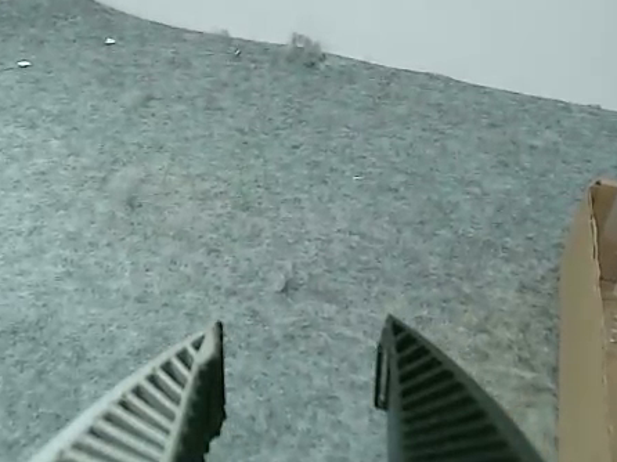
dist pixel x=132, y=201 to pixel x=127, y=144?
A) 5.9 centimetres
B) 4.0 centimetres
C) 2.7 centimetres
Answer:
A) 5.9 centimetres
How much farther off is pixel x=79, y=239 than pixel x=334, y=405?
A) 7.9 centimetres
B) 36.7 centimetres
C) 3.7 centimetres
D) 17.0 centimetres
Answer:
A) 7.9 centimetres
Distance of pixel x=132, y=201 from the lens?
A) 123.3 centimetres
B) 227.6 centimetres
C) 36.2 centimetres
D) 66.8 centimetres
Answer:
C) 36.2 centimetres
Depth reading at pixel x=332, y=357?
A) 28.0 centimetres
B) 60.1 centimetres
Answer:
A) 28.0 centimetres
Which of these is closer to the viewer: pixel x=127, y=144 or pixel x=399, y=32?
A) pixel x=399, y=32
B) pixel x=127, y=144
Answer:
B) pixel x=127, y=144
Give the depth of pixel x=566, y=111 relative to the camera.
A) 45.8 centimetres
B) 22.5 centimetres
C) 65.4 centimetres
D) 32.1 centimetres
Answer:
A) 45.8 centimetres
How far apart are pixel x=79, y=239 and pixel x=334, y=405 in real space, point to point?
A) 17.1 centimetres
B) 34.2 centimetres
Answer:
A) 17.1 centimetres
